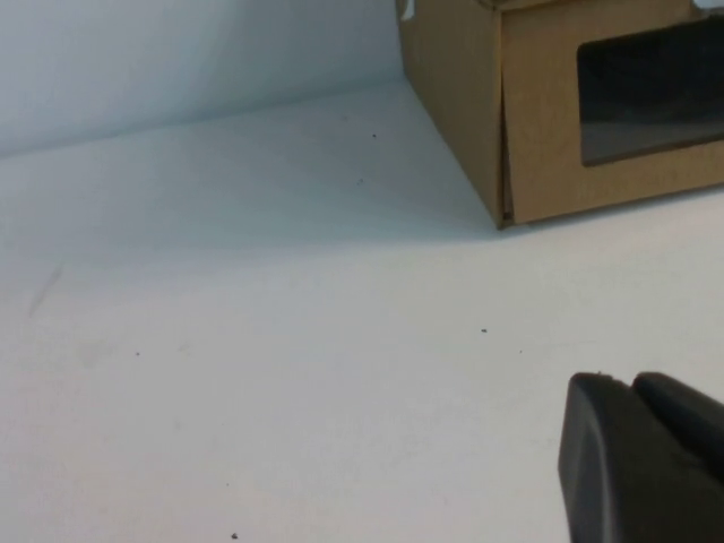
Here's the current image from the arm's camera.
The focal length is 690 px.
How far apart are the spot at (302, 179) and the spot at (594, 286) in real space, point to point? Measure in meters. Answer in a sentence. A straight line from the spot at (302, 179) to the spot at (594, 286) would be 0.29 m long.
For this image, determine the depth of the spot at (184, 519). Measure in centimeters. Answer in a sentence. The range from the camera to the spot at (184, 519) is 32 cm.
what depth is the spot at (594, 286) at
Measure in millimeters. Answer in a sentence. The depth of the spot at (594, 286) is 417 mm.
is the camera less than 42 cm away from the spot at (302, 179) nope
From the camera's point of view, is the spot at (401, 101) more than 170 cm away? nope
